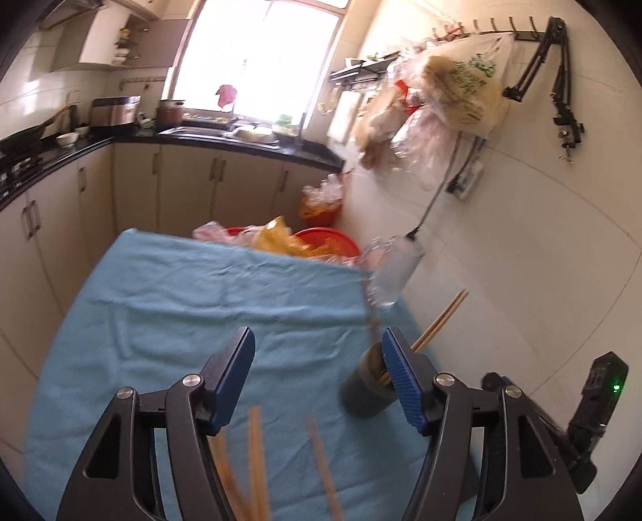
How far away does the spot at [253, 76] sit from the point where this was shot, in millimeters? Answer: 1399 mm
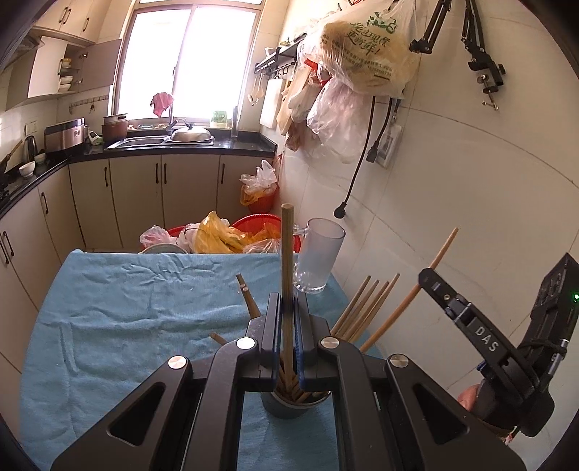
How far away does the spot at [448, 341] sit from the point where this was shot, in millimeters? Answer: 334 mm
